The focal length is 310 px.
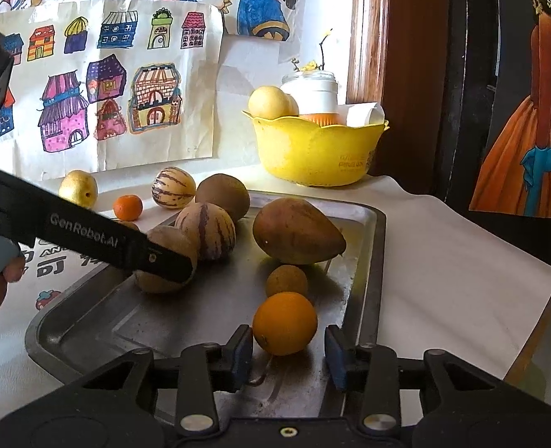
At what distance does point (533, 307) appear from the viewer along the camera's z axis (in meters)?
0.195

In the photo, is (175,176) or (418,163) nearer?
(175,176)

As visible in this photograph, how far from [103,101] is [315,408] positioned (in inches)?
17.34

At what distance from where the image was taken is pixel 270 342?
13.2 centimetres

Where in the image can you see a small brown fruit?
(129, 225)

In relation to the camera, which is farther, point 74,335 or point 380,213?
point 380,213

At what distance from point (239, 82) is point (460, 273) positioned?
429 millimetres

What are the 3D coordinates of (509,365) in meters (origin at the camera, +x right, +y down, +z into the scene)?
(0.150, 0.086, 0.143)

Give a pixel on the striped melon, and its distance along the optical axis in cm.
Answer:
[206, 232], 23.5 cm

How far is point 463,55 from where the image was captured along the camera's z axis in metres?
0.512

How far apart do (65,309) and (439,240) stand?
348 mm

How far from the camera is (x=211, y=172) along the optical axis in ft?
1.641

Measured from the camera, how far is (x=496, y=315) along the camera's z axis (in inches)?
7.44

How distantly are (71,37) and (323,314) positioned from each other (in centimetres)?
45.8

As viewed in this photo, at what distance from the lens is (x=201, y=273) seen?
0.232m

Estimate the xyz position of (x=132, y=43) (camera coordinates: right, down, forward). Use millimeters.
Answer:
(-206, -265, 361)

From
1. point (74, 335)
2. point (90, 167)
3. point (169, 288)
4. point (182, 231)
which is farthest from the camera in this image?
point (90, 167)

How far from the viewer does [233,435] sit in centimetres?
4.9

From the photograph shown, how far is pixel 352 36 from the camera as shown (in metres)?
0.472
